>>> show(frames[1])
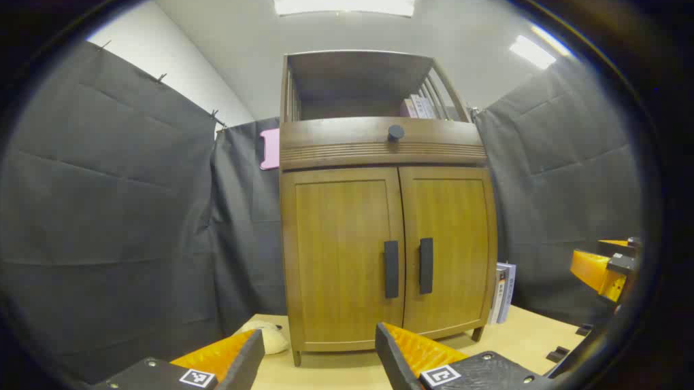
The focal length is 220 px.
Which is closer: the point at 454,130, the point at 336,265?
point at 336,265
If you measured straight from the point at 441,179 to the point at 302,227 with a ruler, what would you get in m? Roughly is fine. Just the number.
0.33
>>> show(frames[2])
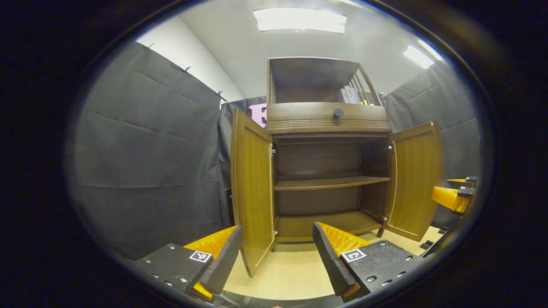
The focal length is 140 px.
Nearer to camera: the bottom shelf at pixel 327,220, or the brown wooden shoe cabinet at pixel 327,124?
brown wooden shoe cabinet
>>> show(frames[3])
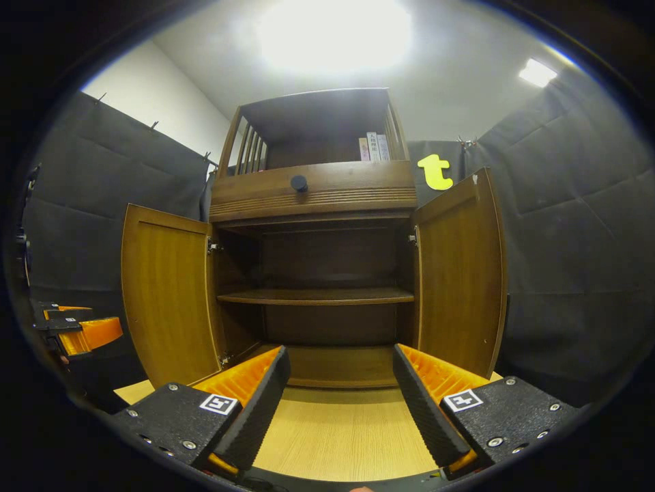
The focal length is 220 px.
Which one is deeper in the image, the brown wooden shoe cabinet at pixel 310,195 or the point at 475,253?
brown wooden shoe cabinet at pixel 310,195
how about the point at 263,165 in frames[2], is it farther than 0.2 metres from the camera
yep
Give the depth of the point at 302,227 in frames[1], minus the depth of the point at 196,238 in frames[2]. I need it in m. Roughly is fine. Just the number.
-0.31
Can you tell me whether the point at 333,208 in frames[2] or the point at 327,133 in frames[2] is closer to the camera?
point at 327,133 in frames[2]
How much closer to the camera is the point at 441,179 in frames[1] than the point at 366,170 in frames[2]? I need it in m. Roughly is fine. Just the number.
0.31
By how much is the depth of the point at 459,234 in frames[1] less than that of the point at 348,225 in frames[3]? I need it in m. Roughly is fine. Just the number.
0.20
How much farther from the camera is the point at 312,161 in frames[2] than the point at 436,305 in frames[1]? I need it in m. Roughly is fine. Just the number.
0.48
